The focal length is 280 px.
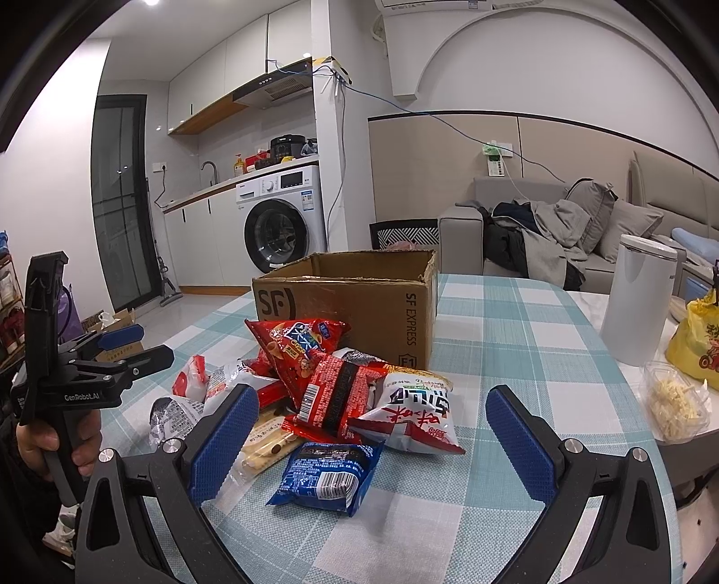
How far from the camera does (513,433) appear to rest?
0.264ft

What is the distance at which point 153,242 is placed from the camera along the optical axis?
2397 mm

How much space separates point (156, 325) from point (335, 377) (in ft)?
8.89

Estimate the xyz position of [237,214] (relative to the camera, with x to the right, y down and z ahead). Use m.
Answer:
(-1.175, -0.847, 2.101)

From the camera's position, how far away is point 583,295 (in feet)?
2.31

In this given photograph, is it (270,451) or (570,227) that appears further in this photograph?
(570,227)

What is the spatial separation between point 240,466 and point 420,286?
22.8cm

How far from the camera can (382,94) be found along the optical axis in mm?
2132

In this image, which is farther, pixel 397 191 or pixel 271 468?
pixel 397 191

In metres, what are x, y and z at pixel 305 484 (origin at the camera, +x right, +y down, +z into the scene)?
(-0.046, 0.119, 0.158)

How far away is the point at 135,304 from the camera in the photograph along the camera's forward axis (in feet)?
7.23

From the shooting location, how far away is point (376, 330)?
11.13 inches

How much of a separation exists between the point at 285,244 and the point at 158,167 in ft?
7.22

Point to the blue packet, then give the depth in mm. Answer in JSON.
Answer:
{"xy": [328, 471], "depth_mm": 167}

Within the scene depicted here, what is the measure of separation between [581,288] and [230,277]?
280.5cm

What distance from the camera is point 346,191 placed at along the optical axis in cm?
193.3

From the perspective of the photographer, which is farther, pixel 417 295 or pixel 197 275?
pixel 197 275

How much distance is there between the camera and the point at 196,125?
2.24m
